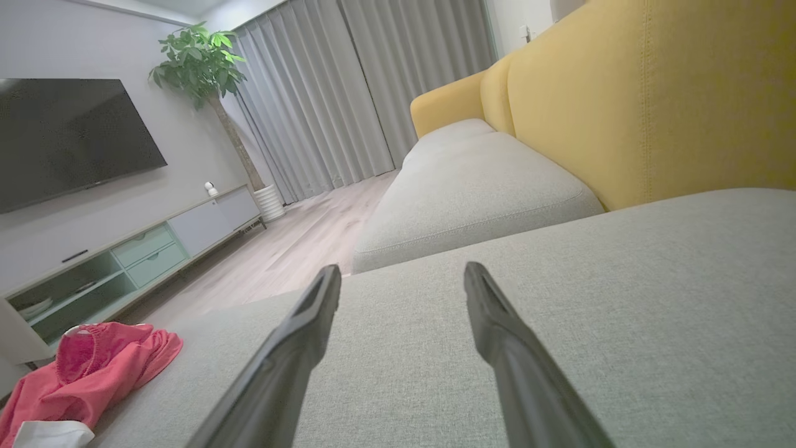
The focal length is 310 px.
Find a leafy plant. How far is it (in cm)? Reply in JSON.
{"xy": [198, 56], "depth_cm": 275.1}
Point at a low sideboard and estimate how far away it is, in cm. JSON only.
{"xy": [142, 249], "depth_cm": 197.7}
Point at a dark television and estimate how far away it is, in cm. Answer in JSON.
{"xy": [68, 137], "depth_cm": 190.2}
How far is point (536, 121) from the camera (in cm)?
102.2
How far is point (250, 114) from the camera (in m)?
3.79
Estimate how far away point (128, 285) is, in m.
1.89
